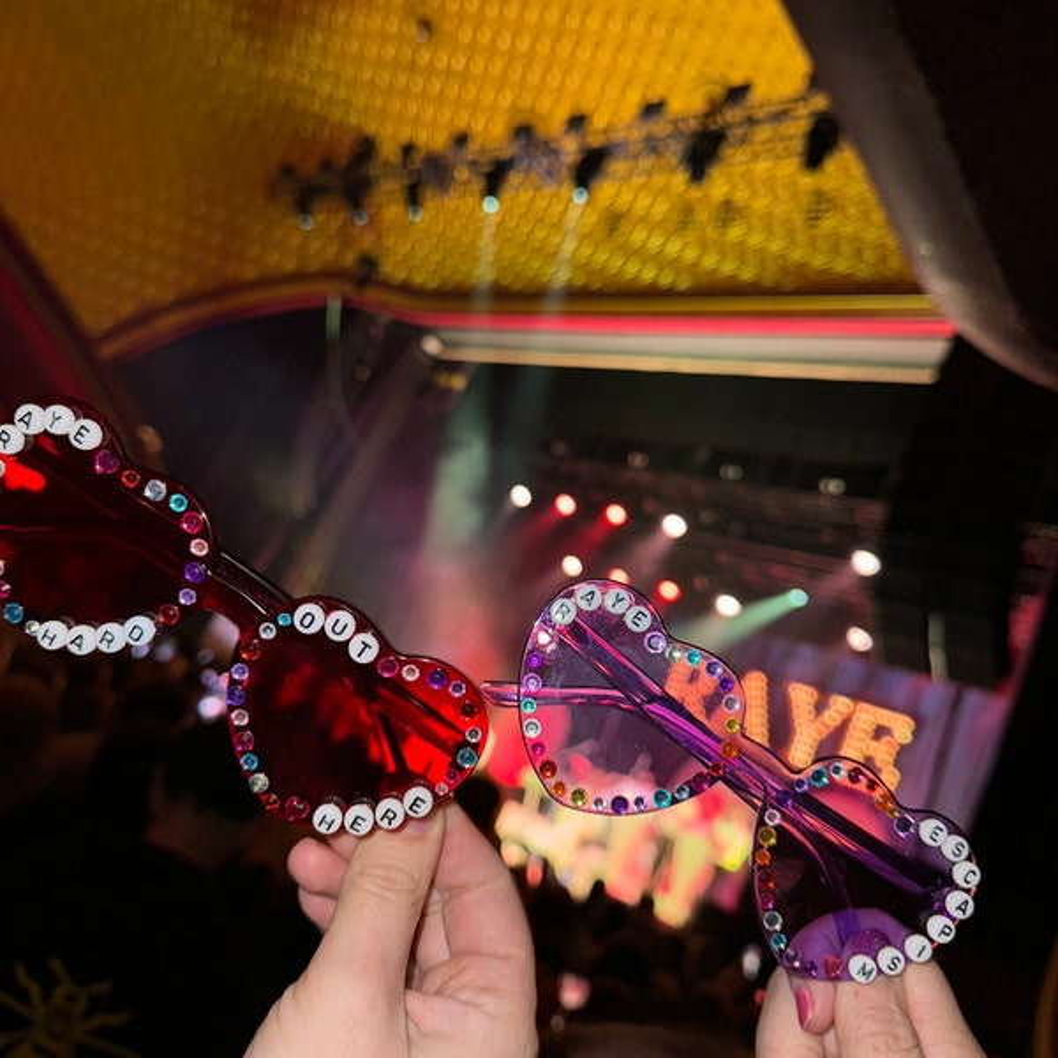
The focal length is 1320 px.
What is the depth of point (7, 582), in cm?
31.7
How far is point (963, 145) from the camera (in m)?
0.39
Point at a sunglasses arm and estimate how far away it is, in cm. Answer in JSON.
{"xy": [743, 764], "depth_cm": 33.3}
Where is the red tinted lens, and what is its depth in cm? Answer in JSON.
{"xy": [348, 720], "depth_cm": 32.4}
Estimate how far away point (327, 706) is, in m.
0.32
